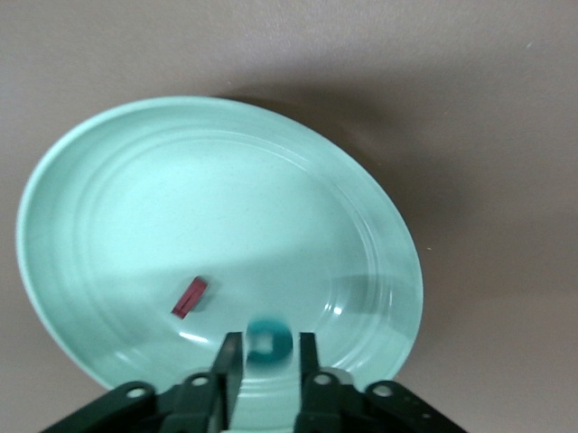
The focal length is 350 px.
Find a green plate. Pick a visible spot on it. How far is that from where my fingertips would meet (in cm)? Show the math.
Where the fingertips would meet: pixel (269, 352), depth ≈ 16.4 cm
Green plate: pixel (107, 180), depth ≈ 16.3 cm
Forward = object depth − fingertip depth = 16.3 − 16.4 = -0.1 cm
Right of the fingertips ≈ -7.6 cm
Down from the fingertips ≈ -8.1 cm
Total distance = √(forward² + right² + down²) = √((-0.1)² + (-7.6)² + (-8.1)²) = 11.1 cm
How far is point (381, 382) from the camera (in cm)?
11.2
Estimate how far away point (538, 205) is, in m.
0.16
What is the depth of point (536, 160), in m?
0.15
